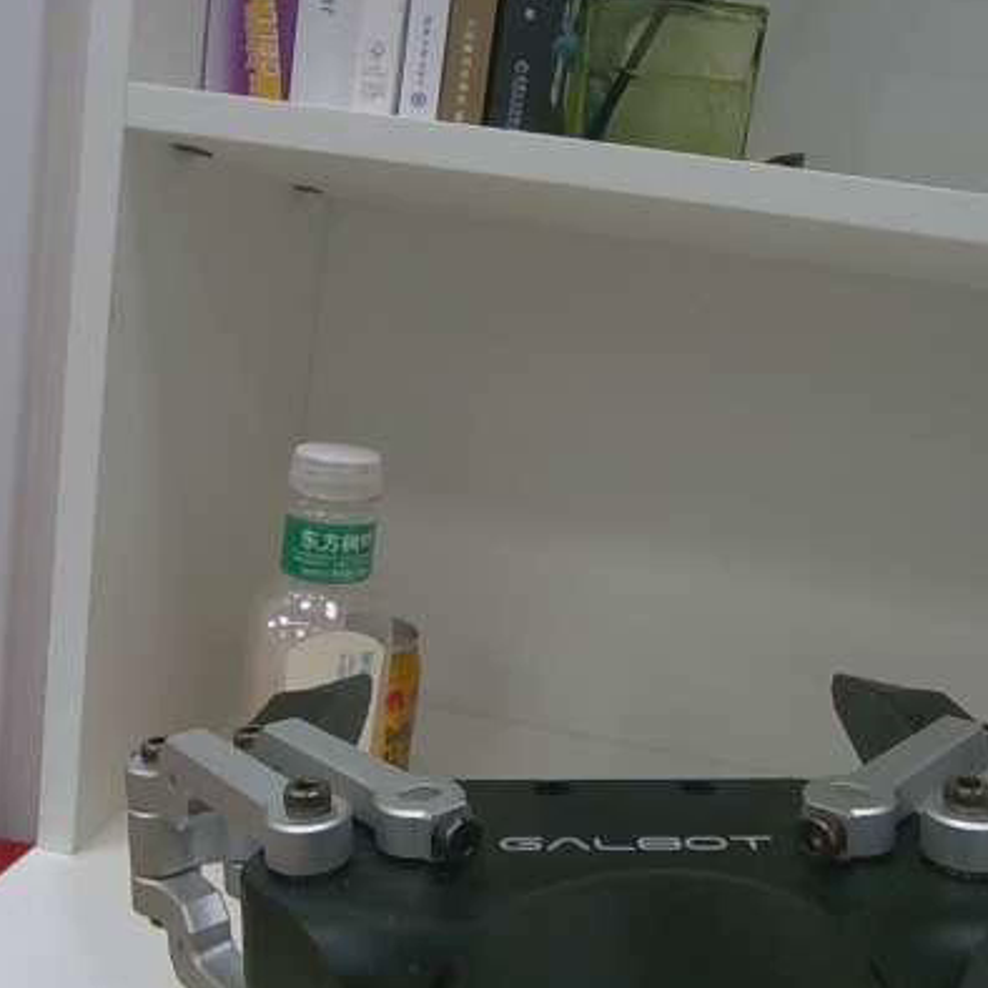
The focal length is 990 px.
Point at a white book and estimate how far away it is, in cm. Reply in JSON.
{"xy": [435, 28], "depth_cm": 42.9}
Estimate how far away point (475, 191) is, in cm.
45.3
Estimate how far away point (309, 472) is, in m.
0.432
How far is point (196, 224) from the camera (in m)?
0.471
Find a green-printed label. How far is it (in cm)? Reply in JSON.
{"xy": [324, 552], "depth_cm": 43.6}
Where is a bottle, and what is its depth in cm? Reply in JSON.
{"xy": [668, 58], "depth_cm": 47.7}
